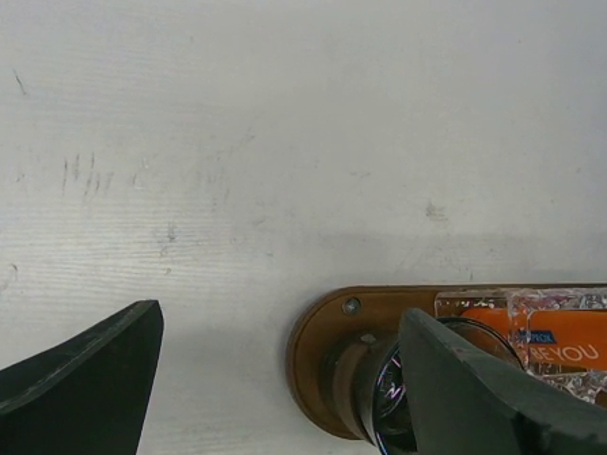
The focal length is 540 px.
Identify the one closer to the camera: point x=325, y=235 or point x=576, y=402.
Point x=576, y=402
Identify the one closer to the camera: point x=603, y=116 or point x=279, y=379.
Point x=279, y=379
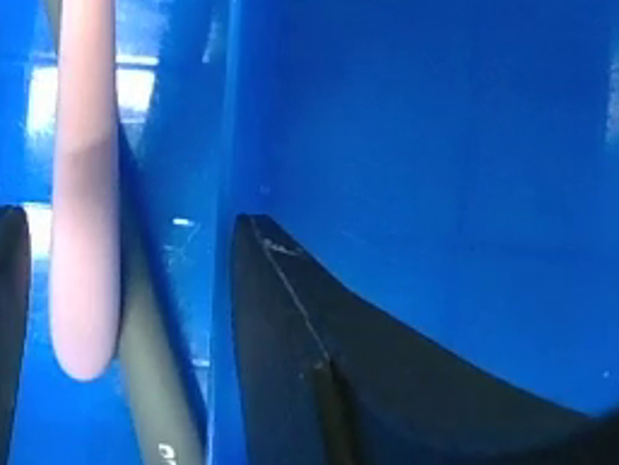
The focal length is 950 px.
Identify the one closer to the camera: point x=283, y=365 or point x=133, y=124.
Point x=283, y=365
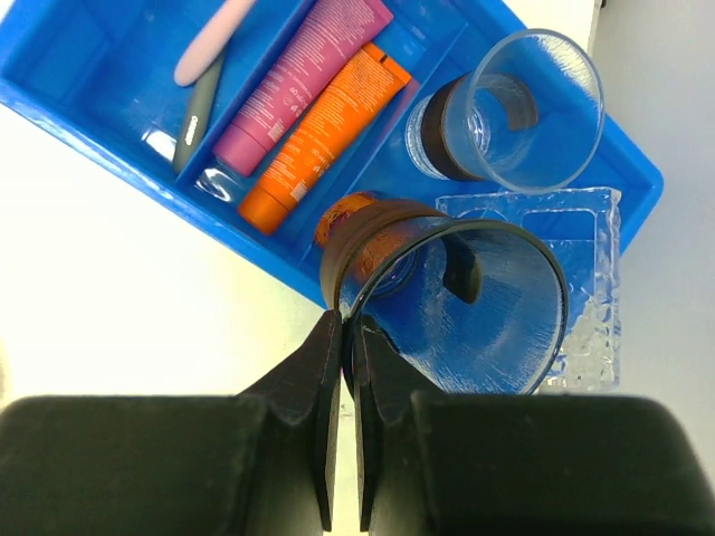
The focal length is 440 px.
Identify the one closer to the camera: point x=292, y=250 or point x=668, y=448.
Point x=668, y=448
